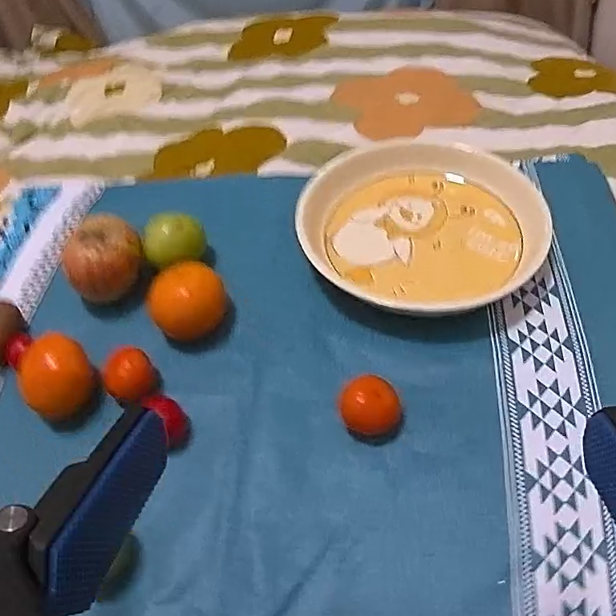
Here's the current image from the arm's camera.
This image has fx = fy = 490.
Operator: How far should the jaws open to grab the small dimpled orange mandarin seen at (370, 407)?
Robot: around 3.5 cm
Operator: I'd like to know the distance between the small dimpled orange mandarin seen at (370, 407) and the glossy cream ceramic plate seen at (419, 229).
Robot: around 17.5 cm
